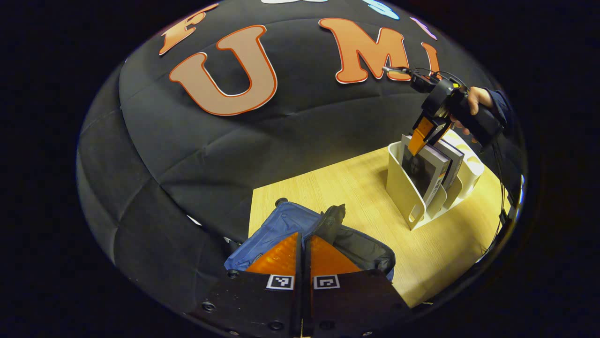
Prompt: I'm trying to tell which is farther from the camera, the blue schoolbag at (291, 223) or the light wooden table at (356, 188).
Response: The light wooden table

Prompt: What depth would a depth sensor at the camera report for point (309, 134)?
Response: Approx. 52.9 cm

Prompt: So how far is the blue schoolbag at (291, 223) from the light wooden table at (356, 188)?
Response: Approx. 30.2 cm

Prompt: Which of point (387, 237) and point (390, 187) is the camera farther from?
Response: Point (390, 187)

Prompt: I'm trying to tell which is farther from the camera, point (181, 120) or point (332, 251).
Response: Point (181, 120)

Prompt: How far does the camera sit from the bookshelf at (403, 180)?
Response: Approx. 34.7 cm

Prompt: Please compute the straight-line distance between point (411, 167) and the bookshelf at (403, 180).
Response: Approx. 5.0 cm

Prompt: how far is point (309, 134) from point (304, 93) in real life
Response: Approx. 17.7 cm

